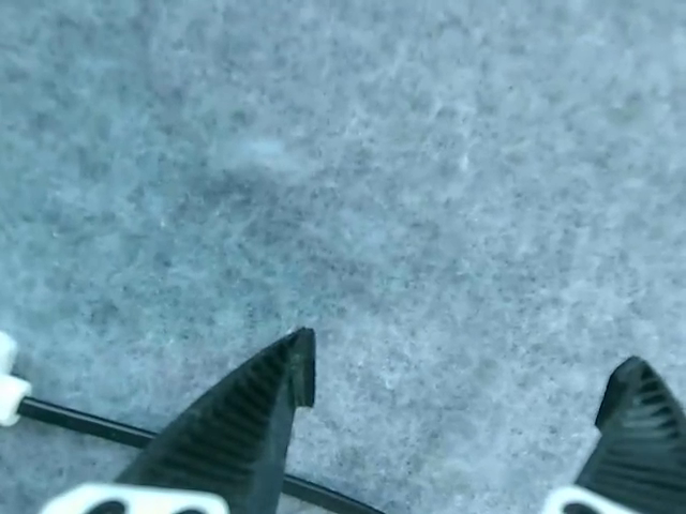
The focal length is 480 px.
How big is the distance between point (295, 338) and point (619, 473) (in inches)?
2.73

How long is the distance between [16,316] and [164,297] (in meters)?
0.038

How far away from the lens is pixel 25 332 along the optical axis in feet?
0.416

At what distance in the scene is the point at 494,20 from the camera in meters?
0.126

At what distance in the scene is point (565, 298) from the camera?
5.36 inches

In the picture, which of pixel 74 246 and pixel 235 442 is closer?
pixel 235 442

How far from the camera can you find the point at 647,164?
13.3 cm

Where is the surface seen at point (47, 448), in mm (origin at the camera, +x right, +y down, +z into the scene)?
(-83, 51, 130)

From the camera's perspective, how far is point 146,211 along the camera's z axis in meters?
0.125

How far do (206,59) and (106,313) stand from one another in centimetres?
7.1

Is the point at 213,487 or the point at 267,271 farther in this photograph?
the point at 267,271

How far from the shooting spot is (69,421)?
0.128m

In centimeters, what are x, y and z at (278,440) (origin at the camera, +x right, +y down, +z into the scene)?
(-1.6, 3.7, 9.8)

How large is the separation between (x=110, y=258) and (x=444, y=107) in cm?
9.5

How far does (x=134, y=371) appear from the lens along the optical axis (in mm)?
130

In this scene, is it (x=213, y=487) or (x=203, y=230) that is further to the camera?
(x=203, y=230)

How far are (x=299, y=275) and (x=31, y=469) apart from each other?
9.0 centimetres

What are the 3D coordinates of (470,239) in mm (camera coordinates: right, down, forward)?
(31, -5, 132)

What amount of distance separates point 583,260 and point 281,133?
9.0 centimetres

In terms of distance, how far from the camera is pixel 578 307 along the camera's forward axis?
0.137m

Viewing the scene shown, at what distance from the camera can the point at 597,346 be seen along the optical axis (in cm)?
13.8
